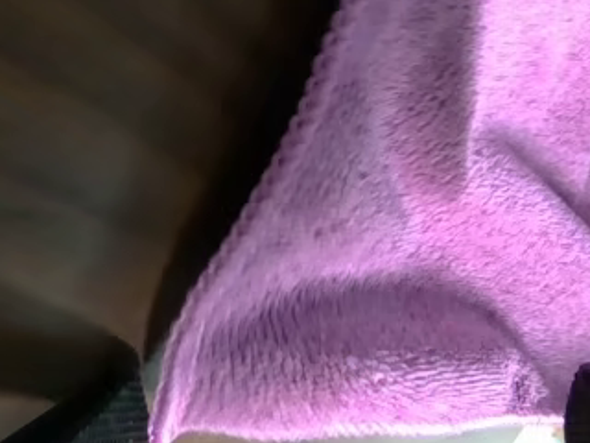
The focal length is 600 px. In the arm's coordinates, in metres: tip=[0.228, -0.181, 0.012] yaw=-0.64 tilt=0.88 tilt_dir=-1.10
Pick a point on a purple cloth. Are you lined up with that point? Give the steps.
Purple cloth: at (480, 244)
Where the gripper would land, going straight down: (275, 336)
Error right in the image ≈ 0.061 m
Error up in the image ≈ -0.026 m, ignoring height (the point only appears above the landing spot because of the viewpoint)
Image right, in the arm's axes = (cos(yaw), sin(yaw)) = (cos(-0.64), sin(-0.64)) = (0.802, -0.597)
Image up, in the arm's axes = (-sin(yaw), cos(yaw)) = (0.597, 0.802)
Move = error right × image right + error up × image up = 0.061 × (0.802, -0.597) + (-0.026) × (0.597, 0.802) = (0.033, -0.057) m
Goal = tip + move = (0.228, -0.181) + (0.033, -0.057) = (0.261, -0.238) m
Distance to move = √(0.033² + (-0.057)²) = 0.066 m
Lined up (within 0.02 m)? 0.066 ≥ 0.02, so no
